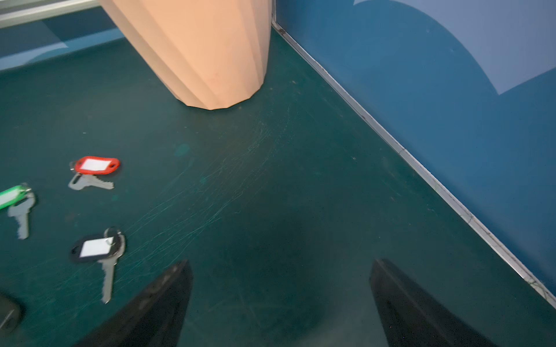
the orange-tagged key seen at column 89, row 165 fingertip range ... 28.6 cm
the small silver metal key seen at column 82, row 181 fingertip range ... 28.2 cm
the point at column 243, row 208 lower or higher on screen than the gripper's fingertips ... higher
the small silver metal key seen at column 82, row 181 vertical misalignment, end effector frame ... 3.1 cm down
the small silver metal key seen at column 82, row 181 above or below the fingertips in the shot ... above
